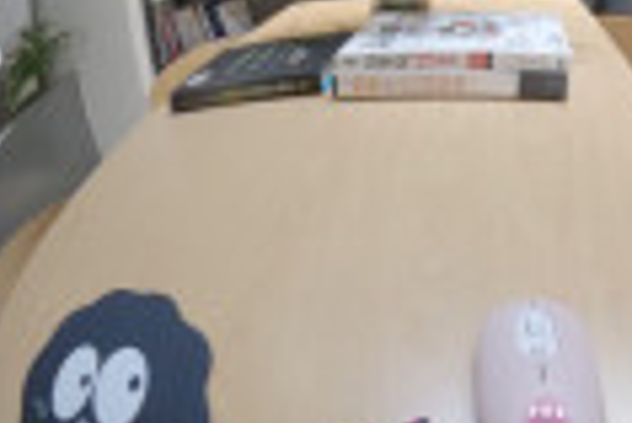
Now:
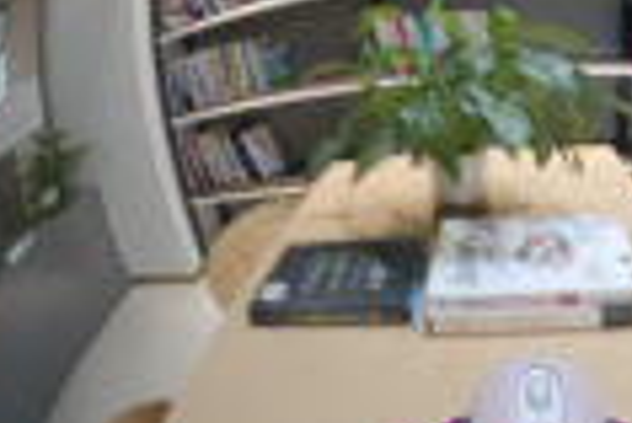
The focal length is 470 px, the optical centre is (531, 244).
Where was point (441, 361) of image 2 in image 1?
[338, 118]
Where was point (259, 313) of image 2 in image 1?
[179, 97]
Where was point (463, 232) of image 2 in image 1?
[391, 20]
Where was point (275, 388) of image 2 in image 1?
[172, 153]
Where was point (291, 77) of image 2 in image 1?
out of view
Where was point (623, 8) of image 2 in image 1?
out of view
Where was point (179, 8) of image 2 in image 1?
out of view
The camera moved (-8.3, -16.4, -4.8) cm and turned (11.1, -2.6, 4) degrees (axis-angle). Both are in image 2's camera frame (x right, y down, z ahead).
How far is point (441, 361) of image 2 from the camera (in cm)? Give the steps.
In image 1: (338, 118)
Lens distortion: too large to triangulate
Depth ≈ 52.6 cm
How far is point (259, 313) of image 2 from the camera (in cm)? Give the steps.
In image 1: (179, 97)
Lens distortion: too large to triangulate
Depth ≈ 56.4 cm
